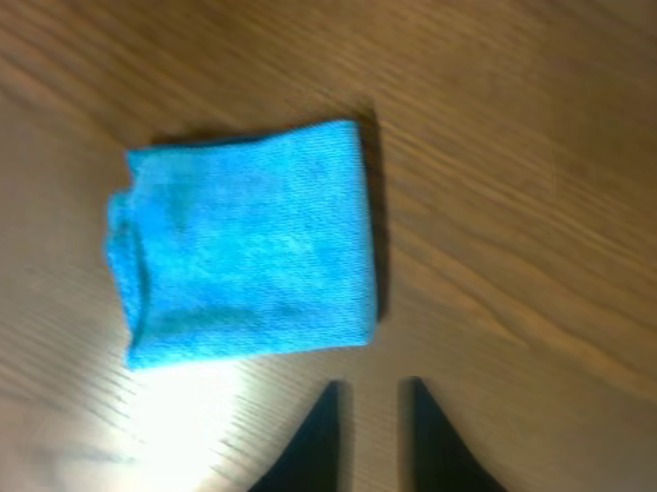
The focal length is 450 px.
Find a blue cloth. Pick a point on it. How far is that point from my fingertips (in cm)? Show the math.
Where the fingertips would meet: pixel (368, 411), depth ≈ 9.5 cm
Blue cloth: pixel (239, 248), depth ≈ 25.8 cm
Forward = object depth - fingertip depth = 25.8 - 9.5 = 16.3 cm
Right of the fingertips ≈ -7.4 cm
Down from the fingertips ≈ -3.4 cm
Distance = √(forward² + right² + down²) = √(16.3² + (-7.4)² + (-3.4)²) = 18.2 cm
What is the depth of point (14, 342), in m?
0.300
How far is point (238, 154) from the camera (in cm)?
26.0
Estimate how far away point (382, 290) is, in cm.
29.6
